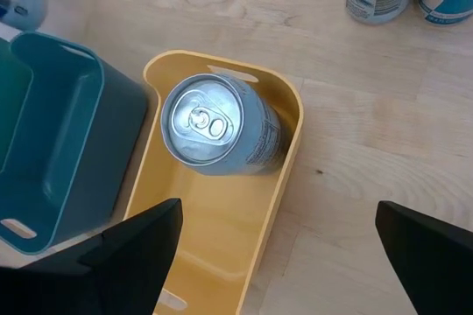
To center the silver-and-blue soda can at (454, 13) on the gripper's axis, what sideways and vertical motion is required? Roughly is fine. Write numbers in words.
right fifteen centimetres, up nine centimetres

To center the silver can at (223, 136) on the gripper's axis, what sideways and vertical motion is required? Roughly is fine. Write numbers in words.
left three centimetres, up one centimetre

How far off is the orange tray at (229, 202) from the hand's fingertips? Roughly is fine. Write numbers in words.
eighteen centimetres

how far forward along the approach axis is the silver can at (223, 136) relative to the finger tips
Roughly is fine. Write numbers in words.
six centimetres

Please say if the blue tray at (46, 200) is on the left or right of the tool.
left

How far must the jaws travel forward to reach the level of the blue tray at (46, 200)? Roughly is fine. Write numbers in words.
twenty-two centimetres

